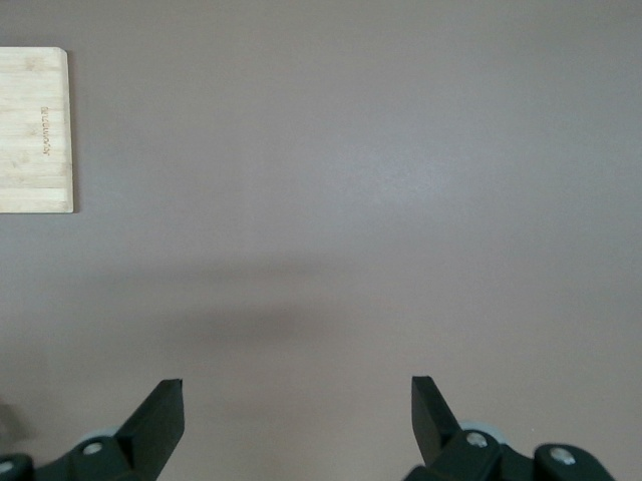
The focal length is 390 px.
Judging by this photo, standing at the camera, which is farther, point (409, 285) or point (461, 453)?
point (409, 285)

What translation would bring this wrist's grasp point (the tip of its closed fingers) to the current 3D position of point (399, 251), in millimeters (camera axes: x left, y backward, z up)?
(-123, -409, 47)

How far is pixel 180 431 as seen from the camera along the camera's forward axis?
0.147 metres

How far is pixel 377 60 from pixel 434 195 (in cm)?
21.1

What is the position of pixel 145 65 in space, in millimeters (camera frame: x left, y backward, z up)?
(258, -560, 257)

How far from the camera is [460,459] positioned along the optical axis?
96 millimetres

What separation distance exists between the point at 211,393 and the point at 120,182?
34.6 cm

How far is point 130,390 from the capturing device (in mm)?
596

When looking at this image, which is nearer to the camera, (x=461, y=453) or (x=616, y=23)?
(x=461, y=453)

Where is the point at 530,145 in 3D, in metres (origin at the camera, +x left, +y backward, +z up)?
(-0.299, -0.557, 0.140)

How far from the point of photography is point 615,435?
1.922 feet

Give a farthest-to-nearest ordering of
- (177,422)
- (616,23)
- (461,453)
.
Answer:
1. (616,23)
2. (177,422)
3. (461,453)

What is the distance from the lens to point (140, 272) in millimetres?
582

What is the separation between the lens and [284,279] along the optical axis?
579 mm

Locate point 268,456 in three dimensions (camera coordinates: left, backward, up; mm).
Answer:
(86, -600, -334)

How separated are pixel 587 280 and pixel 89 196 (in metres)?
0.750

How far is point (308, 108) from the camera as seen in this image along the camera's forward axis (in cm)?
56.0

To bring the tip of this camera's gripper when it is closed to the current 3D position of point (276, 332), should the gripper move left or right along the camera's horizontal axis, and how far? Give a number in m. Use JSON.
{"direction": "left", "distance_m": 0.060}

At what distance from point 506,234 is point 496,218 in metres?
0.028

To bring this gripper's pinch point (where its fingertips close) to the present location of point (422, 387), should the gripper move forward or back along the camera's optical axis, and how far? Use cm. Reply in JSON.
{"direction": "back", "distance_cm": 2.4}

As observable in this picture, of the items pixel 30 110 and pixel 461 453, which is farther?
pixel 30 110

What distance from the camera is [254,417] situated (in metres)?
0.596

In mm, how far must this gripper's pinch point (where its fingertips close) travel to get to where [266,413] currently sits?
483

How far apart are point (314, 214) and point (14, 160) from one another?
17.45 inches

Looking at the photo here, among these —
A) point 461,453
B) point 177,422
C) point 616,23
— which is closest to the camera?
point 461,453

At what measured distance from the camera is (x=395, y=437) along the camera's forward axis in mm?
594

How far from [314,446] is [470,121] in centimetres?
54.2
